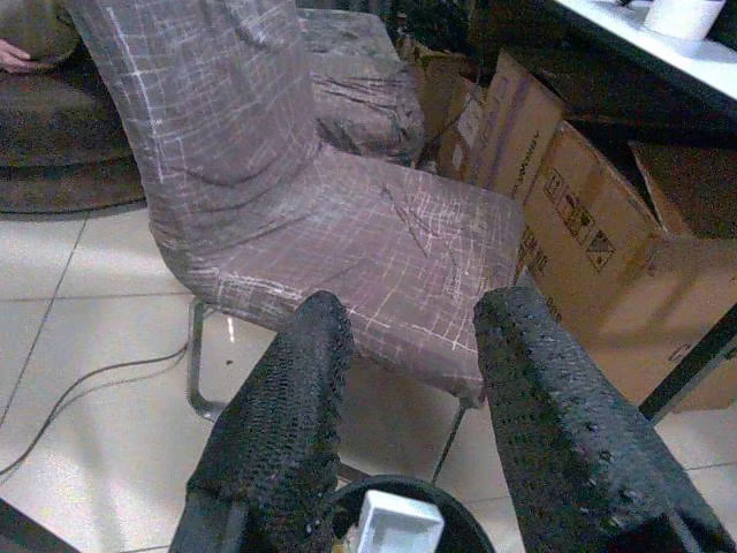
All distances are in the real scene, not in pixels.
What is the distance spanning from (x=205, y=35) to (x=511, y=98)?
0.645 metres

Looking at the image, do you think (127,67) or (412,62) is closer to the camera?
(127,67)

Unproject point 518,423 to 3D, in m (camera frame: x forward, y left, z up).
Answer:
(0.076, -0.024, -0.024)

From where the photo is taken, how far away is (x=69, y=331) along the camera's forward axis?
92.5 centimetres

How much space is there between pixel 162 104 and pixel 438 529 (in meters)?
0.568

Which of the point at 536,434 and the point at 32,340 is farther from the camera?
the point at 32,340

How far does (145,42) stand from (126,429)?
2.121 ft

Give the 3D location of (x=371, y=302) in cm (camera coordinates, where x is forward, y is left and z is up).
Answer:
(56.6, 0.0, -3.0)

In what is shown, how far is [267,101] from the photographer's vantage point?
65.8 centimetres

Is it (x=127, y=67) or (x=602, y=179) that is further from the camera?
(x=602, y=179)

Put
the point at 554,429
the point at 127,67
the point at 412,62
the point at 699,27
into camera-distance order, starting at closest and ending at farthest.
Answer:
the point at 554,429, the point at 127,67, the point at 699,27, the point at 412,62

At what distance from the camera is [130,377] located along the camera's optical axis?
88.0cm

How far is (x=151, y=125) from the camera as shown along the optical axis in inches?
18.74

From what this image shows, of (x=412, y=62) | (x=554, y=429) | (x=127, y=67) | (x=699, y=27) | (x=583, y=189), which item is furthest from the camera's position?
(x=412, y=62)

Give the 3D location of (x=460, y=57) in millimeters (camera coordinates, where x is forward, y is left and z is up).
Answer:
(1264, -240, 598)

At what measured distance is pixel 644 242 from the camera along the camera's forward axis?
622 mm

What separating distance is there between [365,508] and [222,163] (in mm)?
455

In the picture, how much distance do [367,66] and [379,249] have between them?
602mm

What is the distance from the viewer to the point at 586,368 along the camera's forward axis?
0.226ft

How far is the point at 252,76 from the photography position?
0.619 meters

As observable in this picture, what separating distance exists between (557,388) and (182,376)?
0.932m

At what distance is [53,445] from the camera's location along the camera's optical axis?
0.781m

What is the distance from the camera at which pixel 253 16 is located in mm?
606
